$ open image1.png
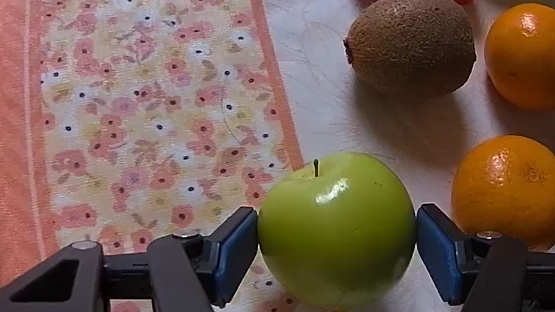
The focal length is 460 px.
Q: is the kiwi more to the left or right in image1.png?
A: right
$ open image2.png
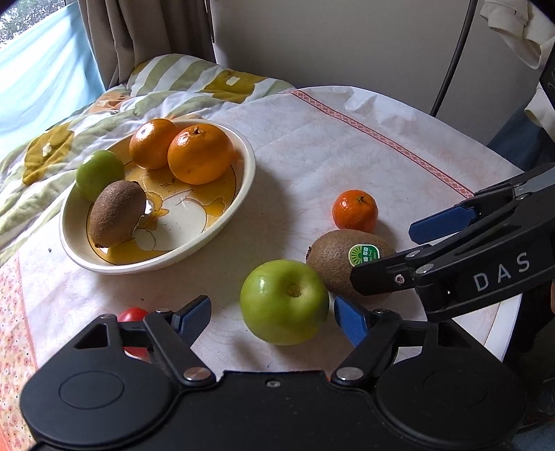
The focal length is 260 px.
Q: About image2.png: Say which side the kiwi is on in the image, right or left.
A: left
